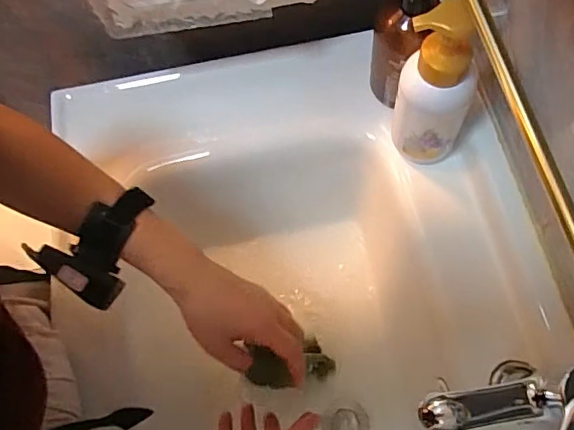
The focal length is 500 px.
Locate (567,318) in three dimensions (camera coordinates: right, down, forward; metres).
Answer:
(0.264, 0.096, 0.451)

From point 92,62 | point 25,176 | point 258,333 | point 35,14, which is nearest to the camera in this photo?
point 25,176

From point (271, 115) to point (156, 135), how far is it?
148 mm

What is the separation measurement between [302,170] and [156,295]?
223mm

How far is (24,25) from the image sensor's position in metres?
0.611

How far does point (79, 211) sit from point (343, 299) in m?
0.343

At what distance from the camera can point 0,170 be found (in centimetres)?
40.3

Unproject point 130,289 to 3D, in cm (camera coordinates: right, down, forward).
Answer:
(-16.5, 7.7, 55.5)

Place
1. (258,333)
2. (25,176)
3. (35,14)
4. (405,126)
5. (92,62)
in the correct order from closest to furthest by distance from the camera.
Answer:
(25,176) < (258,333) < (405,126) < (35,14) < (92,62)

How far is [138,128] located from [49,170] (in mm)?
240

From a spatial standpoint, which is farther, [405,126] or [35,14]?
[35,14]

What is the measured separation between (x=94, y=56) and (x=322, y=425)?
0.560m

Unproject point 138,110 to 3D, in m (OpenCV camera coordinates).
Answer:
(-0.184, -0.134, 0.636)

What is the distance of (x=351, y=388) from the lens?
0.619 meters

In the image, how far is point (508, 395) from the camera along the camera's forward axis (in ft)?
1.238

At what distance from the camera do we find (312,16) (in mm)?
657

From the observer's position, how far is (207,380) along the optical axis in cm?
53.6

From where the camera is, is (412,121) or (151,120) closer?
(412,121)

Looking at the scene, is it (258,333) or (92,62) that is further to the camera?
(92,62)

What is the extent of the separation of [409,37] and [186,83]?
0.955ft

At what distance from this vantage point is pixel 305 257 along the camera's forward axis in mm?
662

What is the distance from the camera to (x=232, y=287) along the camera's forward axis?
464 millimetres

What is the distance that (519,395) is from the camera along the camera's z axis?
375 millimetres
